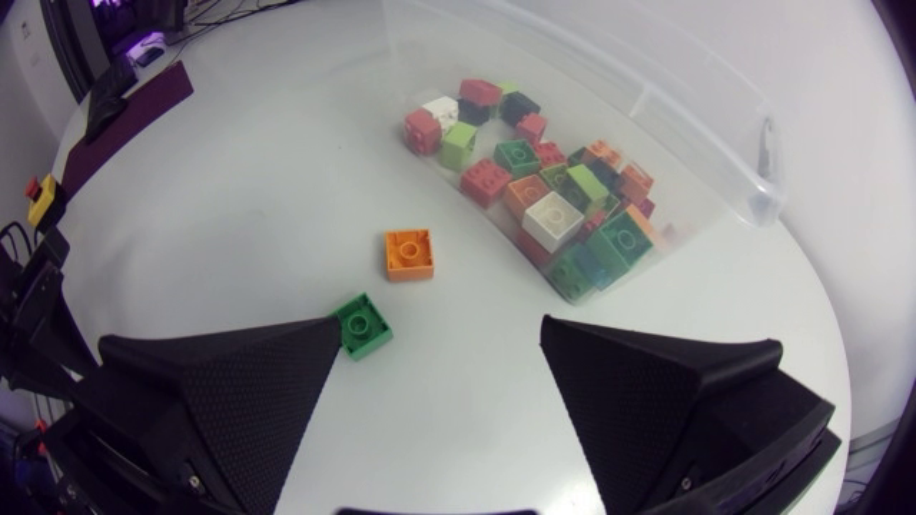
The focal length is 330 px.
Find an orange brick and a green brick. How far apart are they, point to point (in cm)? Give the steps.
Orange brick: at (408, 253), depth ≈ 23.5 cm
Green brick: at (362, 328), depth ≈ 20.5 cm
Difference in the image plane ≈ 5.6 cm
Depth difference = 23.5 − 20.5 = 3.0 cm
Distance = √(difference in the image plane² + depth difference²) = √(5.6² + 3.0²) = 6.4 cm
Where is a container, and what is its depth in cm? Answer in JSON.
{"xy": [674, 87], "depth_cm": 19.7}
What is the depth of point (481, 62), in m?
0.154
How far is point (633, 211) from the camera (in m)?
0.138
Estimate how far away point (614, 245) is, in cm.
16.4
